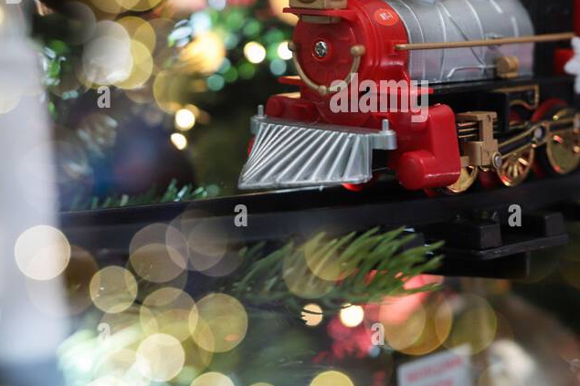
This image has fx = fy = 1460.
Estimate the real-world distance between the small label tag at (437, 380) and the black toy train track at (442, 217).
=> 9.0 cm
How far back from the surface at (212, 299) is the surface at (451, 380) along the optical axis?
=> 11.6 cm
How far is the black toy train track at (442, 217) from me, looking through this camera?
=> 49.2 cm
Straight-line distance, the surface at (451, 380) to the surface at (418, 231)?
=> 10.3 cm
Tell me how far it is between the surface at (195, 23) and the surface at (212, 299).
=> 12.5 cm
